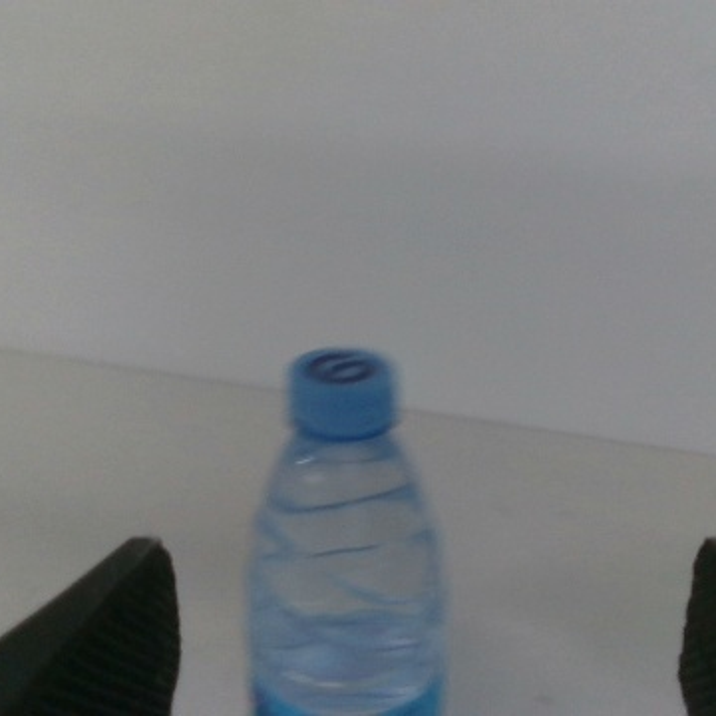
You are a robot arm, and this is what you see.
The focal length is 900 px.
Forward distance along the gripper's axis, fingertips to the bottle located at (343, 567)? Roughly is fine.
11 centimeters.
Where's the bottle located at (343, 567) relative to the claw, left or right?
Left.
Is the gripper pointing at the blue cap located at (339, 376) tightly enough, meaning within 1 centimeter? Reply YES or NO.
NO.
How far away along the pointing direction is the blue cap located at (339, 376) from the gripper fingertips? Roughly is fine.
12 centimeters.
